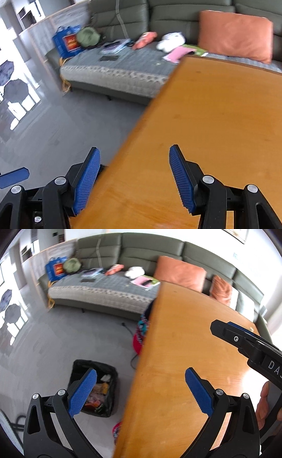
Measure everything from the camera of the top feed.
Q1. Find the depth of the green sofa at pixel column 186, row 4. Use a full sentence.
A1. From the lens, the green sofa at pixel column 186, row 4 is about 1015 millimeters away.

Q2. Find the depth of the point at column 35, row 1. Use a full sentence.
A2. From the lens, the point at column 35, row 1 is about 2069 millimeters away.

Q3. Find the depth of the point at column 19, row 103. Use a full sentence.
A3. From the lens, the point at column 19, row 103 is about 2112 millimeters away.

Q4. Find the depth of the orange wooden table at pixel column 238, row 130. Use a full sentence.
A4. From the lens, the orange wooden table at pixel column 238, row 130 is about 265 millimeters away.

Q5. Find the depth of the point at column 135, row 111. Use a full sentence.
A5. From the lens, the point at column 135, row 111 is about 1335 millimeters away.

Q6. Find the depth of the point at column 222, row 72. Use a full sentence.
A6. From the lens, the point at column 222, row 72 is about 392 millimeters away.

